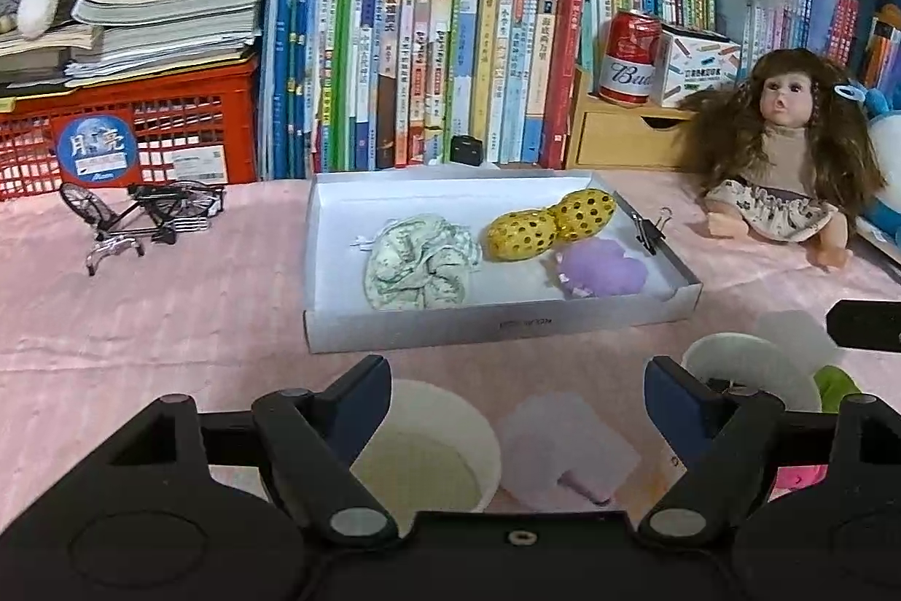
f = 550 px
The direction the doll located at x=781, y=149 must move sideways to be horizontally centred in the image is left.
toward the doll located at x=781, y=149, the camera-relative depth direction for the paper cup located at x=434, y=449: farther
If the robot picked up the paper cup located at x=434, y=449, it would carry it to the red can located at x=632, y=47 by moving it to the right in the frame.
